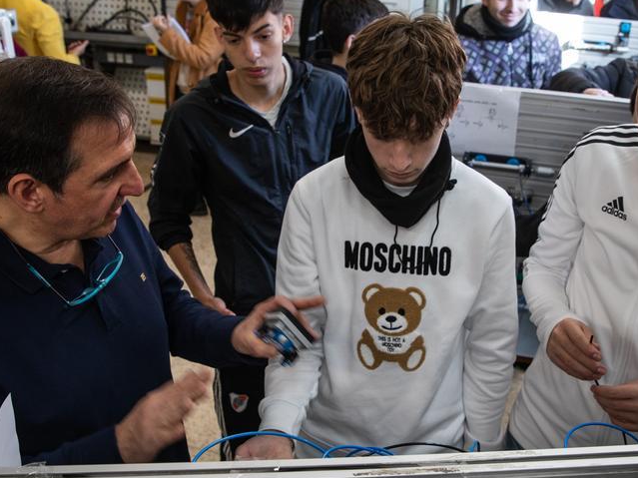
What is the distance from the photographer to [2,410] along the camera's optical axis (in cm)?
76

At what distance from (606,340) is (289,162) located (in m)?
0.92

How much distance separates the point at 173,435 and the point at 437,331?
1.65 ft

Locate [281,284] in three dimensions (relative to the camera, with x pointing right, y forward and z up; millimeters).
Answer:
(-64, 1293, -80)

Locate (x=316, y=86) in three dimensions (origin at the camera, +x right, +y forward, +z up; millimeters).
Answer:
(-4, 1939, 394)

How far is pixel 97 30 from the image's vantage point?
227 inches

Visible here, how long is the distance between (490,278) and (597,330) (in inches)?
8.9

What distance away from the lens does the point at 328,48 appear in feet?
8.80

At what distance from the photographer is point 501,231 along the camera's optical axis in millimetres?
1260

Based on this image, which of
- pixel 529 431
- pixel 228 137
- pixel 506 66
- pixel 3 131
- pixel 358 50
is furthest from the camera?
pixel 506 66

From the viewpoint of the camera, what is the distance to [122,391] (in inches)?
46.6

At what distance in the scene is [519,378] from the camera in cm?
293

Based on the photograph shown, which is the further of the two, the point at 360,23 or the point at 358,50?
the point at 360,23

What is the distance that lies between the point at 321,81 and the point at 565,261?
2.82ft

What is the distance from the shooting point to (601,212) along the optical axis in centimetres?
129

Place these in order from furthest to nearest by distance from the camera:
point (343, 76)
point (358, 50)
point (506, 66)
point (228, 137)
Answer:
point (506, 66) → point (343, 76) → point (228, 137) → point (358, 50)

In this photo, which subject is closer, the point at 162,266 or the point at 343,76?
the point at 162,266

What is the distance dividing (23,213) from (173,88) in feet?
13.0

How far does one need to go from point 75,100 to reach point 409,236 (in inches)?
21.7

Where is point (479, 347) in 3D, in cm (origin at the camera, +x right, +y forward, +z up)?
(29, 130, -20)

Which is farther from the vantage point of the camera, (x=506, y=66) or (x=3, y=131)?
(x=506, y=66)

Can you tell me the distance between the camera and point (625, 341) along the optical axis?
4.10 ft

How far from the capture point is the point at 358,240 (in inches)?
49.5
